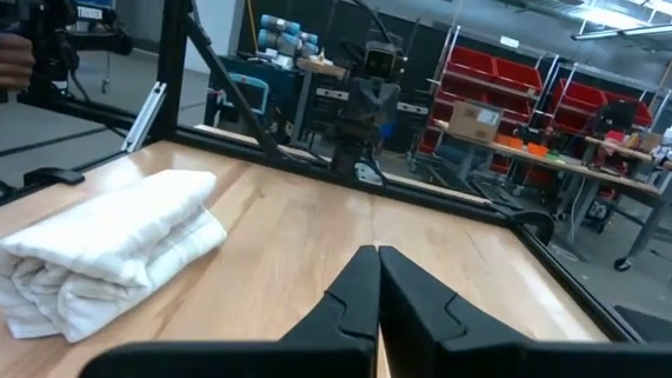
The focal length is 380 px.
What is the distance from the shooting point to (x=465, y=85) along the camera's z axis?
3.705 m

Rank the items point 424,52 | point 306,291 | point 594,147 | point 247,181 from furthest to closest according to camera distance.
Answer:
1. point 424,52
2. point 594,147
3. point 247,181
4. point 306,291

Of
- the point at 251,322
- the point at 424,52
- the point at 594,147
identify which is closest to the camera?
the point at 251,322

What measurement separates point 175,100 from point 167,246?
46.6cm

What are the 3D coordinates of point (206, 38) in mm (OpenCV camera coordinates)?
(-233, -271, 696)

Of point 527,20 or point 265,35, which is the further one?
point 527,20

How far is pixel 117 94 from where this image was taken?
317.6cm

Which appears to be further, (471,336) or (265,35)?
(265,35)

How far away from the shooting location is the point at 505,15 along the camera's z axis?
421.9cm

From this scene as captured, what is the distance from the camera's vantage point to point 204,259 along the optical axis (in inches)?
16.12

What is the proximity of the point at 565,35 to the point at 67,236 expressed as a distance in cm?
508.7

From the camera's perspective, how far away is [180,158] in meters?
0.669

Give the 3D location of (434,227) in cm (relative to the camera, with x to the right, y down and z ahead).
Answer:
(17.1, 6.8, 66.2)

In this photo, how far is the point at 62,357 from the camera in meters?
0.261

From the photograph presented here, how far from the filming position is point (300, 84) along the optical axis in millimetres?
2669

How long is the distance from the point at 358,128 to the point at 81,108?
54.4 centimetres

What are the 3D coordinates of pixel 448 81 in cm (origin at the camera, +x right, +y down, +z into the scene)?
(109.9, -104.0, 373.6)

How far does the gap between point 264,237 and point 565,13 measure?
4877 millimetres

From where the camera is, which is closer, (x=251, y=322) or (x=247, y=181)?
(x=251, y=322)

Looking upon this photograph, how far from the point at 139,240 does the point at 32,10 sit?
62.7 cm

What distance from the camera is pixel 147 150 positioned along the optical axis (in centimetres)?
66.5

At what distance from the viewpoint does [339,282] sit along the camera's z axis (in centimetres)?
8.2

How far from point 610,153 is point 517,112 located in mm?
845
